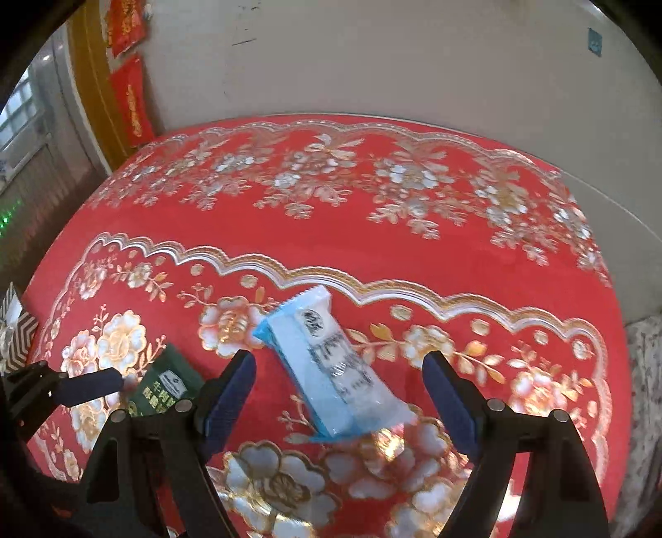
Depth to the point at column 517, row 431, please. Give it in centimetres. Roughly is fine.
5cm

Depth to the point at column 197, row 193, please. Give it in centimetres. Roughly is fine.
24cm

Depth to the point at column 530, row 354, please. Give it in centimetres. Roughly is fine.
12cm

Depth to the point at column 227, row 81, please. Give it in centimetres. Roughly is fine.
33cm

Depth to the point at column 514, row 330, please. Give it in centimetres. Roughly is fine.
14cm

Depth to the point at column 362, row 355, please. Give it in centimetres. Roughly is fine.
14cm

